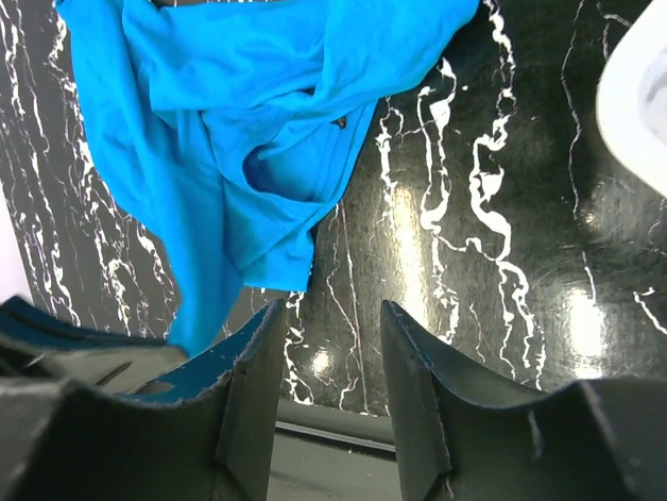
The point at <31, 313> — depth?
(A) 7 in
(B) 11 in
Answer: B
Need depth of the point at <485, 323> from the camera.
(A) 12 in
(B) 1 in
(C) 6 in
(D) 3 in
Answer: A
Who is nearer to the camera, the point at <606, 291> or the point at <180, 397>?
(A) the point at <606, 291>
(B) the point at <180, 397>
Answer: B
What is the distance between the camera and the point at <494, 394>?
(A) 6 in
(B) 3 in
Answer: B
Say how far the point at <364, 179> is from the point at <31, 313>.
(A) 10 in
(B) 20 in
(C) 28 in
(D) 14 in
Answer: A
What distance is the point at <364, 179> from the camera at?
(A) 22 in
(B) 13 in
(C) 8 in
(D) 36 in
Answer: B
